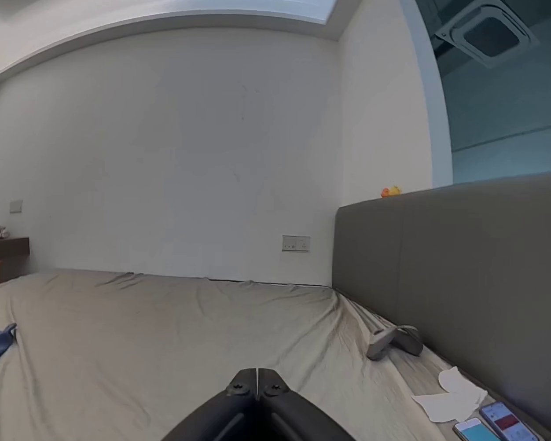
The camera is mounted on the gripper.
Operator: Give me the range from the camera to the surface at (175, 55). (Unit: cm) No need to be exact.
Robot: 149 cm
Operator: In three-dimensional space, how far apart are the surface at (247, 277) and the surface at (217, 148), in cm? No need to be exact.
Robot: 83 cm
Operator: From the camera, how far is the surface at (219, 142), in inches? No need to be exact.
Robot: 60 in
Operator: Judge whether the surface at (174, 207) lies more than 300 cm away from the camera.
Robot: no
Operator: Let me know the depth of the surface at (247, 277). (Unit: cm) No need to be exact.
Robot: 150 cm
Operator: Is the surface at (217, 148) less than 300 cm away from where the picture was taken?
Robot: yes
